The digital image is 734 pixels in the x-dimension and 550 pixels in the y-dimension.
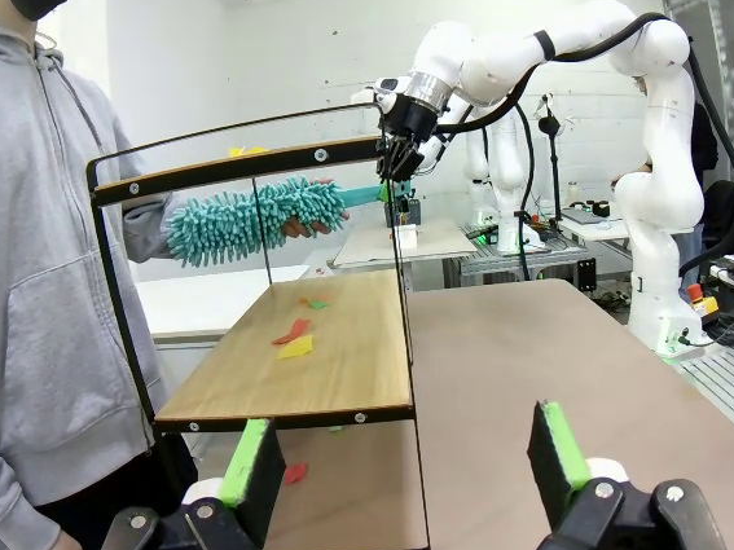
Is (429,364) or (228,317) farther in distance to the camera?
(228,317)

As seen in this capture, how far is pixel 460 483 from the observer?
0.448 m

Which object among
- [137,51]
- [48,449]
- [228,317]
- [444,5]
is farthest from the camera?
[444,5]

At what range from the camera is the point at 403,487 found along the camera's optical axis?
0.456 m

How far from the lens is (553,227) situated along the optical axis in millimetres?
2281

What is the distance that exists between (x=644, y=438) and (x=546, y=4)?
374.2cm

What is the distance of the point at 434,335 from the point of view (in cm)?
84.2

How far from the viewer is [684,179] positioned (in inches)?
30.44

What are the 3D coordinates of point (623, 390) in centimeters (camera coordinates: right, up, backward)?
(35.0, -15.6, -56.4)

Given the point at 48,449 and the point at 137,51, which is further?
the point at 137,51

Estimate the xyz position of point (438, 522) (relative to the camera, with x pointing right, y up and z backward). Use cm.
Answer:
(6.7, -23.2, -39.7)

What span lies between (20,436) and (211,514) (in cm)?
48.5

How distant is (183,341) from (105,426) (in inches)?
21.91

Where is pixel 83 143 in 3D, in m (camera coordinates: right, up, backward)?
(-0.378, 0.177, -0.531)

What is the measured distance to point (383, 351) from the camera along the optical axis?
407 mm

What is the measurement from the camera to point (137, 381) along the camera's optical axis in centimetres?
32.3

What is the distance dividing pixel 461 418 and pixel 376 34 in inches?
131.85

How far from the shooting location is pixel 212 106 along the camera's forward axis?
2.956 metres

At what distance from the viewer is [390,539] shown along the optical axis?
38.3 cm

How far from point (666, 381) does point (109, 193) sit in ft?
2.268

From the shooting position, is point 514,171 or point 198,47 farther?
point 198,47

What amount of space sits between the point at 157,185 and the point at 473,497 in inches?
15.54

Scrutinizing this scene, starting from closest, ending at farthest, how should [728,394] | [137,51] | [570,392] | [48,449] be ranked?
1. [48,449]
2. [570,392]
3. [728,394]
4. [137,51]
